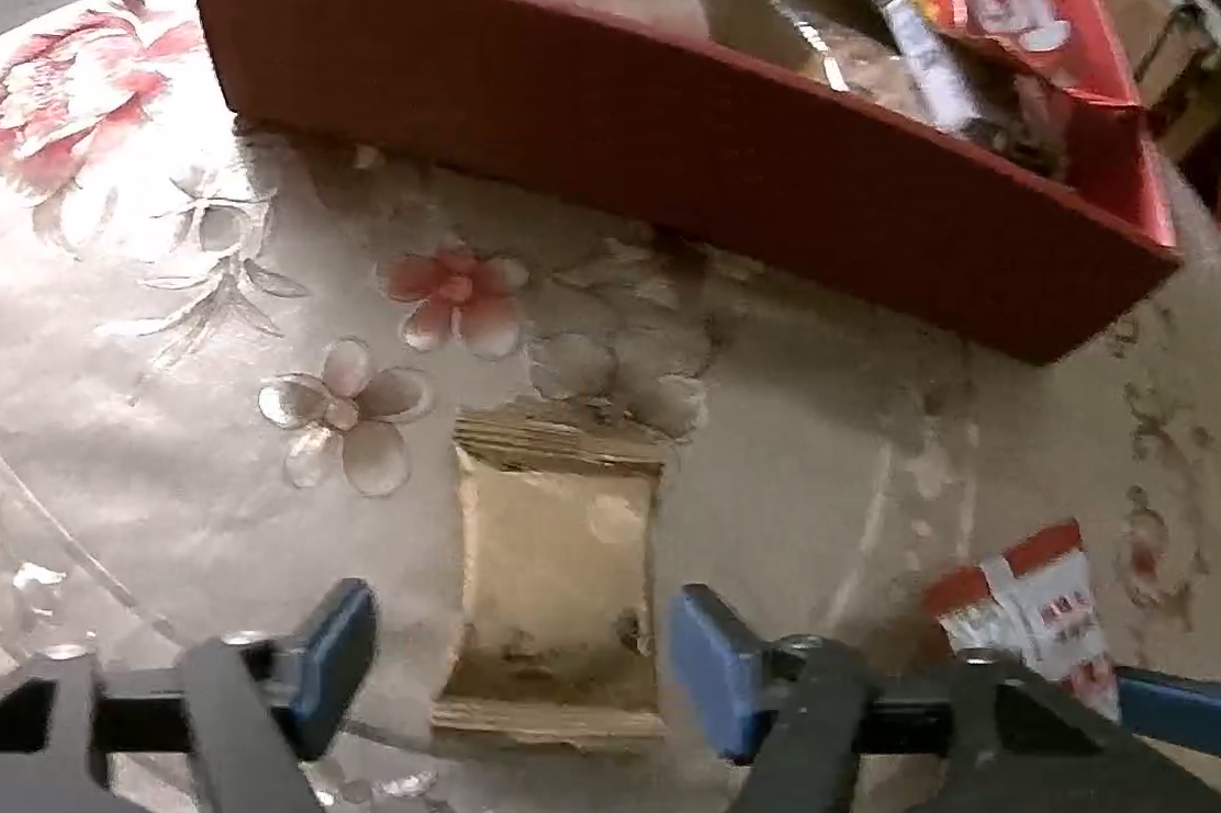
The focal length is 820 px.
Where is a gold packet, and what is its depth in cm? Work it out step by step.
Pixel: (557, 497)
Edge pixels: (465, 569), (650, 584)
Apparent size = √((650 − 465)² + (584 − 569)²) = 186 px
Actual size ≈ 4.1 cm
Distance = focal length × actual size / apparent size = 820 × 4.1 / 186 = 18.1 cm
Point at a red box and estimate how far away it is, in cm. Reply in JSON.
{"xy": [703, 140], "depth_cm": 18.8}
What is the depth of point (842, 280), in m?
0.219
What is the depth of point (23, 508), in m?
0.175
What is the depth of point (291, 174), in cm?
22.3
